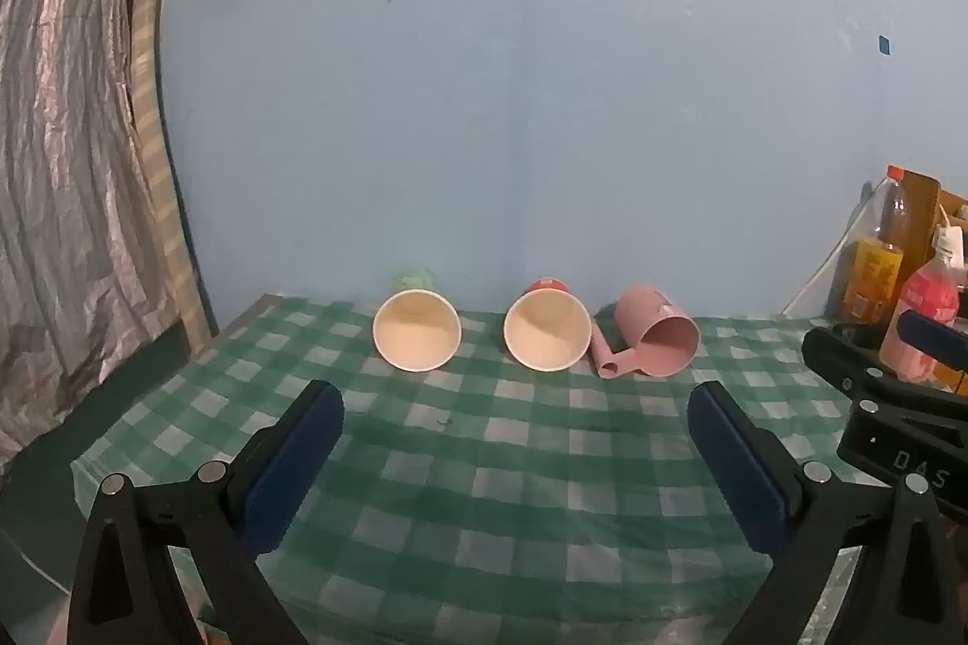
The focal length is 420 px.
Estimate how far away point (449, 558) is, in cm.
20.8
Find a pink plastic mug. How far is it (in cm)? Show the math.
Pixel: (671, 347)
Opposite edges: (609, 378), (676, 306)
Apparent size = √((676 - 609)² + (378 - 306)²) = 98 px
Physical size ≈ 10.1 cm
Distance = focal length · physical size / apparent size = 420 · 10.1 / 98 = 43.3 cm
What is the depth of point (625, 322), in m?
0.446
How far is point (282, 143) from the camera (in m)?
0.467
